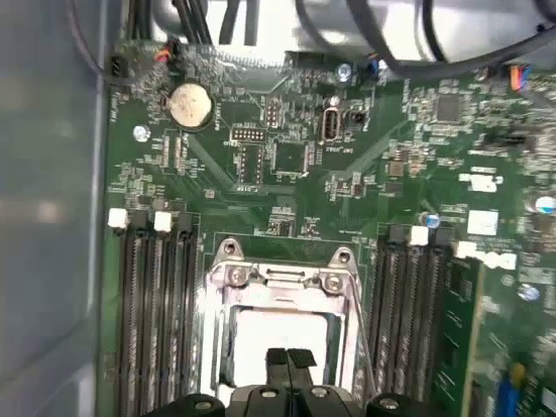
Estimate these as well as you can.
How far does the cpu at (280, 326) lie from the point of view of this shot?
Looks like 19.2 cm.
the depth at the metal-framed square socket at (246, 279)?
Estimated at 19.2 cm.
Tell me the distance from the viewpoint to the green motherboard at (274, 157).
The green motherboard at (274, 157) sits about 19.6 cm away.
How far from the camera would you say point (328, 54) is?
Point (328, 54) sits about 19.3 cm away.
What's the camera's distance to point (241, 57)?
The depth is 19.2 cm.
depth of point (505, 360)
Somewhere near 20.4 cm.
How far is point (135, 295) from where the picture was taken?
It's about 19.6 cm away.
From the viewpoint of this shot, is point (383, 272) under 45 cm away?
yes
